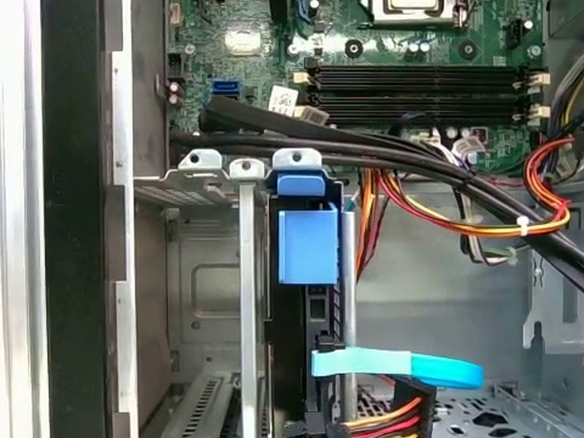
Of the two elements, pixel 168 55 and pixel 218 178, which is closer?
pixel 218 178

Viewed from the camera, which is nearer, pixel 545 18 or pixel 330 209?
pixel 330 209

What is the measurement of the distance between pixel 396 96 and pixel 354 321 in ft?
0.600

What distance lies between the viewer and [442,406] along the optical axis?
300mm

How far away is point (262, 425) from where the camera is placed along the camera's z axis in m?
0.172

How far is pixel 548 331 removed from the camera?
273 millimetres

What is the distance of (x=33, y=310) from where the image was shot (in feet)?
1.056

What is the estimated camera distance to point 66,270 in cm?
15.1

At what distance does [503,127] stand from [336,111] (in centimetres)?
11.1

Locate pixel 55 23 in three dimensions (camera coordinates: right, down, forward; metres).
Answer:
(-0.075, -0.062, 0.155)

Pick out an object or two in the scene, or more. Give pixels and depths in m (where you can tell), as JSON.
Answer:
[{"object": "dark slab", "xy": [291, 333], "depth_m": 0.174}, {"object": "light-blue data cable", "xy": [398, 370]}]

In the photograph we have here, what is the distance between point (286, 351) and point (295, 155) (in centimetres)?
7.1

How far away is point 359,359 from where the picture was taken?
161mm

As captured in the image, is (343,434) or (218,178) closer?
(343,434)

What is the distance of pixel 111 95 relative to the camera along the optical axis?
0.528 ft

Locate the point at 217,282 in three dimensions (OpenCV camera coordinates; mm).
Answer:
(-50, 43, 322)

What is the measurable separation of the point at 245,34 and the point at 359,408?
252 millimetres

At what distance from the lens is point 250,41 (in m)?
0.317
